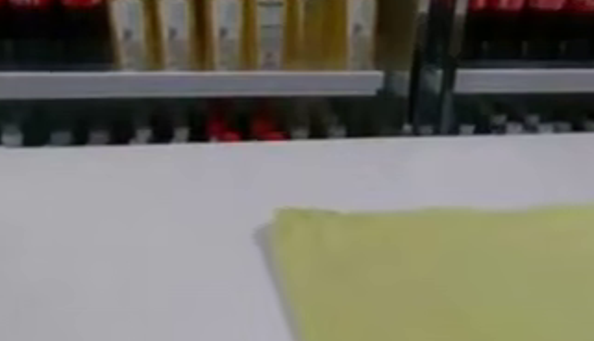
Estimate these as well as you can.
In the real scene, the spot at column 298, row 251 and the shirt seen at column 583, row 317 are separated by 15 centimetres, point to point.
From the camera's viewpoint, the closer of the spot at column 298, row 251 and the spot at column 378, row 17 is the spot at column 298, row 251.
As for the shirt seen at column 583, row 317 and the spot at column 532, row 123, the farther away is the spot at column 532, row 123.
